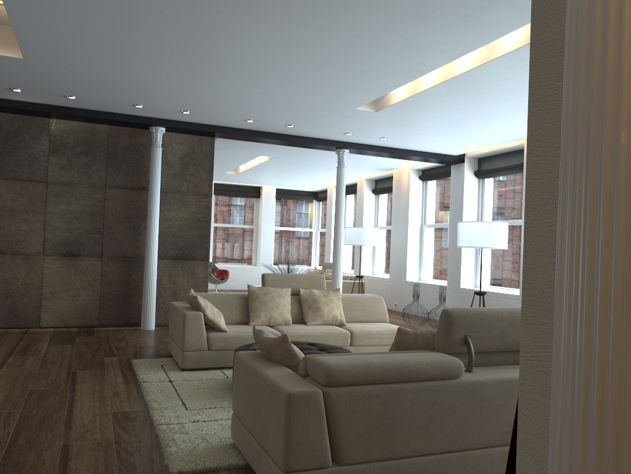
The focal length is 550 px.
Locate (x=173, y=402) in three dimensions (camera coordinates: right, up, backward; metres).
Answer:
(-1.10, -1.28, -4.23)

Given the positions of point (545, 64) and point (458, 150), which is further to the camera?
point (458, 150)

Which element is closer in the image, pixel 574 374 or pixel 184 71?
pixel 574 374

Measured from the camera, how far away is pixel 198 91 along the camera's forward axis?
6258 mm

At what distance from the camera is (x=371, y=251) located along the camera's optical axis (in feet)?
43.7

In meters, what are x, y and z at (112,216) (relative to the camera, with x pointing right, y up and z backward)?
(-2.92, 0.30, -7.87)

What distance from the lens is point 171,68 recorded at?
18.0ft

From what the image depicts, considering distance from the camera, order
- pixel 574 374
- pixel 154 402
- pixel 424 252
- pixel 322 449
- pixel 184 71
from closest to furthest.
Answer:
pixel 574 374
pixel 322 449
pixel 154 402
pixel 184 71
pixel 424 252

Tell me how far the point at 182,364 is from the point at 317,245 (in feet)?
38.0

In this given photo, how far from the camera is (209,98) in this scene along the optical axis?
655cm

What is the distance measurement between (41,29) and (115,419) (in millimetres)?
3255

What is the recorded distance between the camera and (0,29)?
5.31m

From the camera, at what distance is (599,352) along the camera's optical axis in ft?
2.83

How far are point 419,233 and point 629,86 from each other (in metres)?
10.7

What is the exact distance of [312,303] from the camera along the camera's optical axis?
625 cm

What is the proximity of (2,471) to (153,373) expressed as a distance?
2.24 meters

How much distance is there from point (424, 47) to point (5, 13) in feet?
12.6

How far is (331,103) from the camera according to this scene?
259 inches

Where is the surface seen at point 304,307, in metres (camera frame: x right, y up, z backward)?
(-0.12, -0.81, -6.25)

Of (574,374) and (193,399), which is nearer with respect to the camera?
(574,374)

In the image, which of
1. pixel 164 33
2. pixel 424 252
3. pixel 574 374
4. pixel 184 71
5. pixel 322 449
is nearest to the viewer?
pixel 574 374

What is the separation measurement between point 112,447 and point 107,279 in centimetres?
491

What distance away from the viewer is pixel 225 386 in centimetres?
477
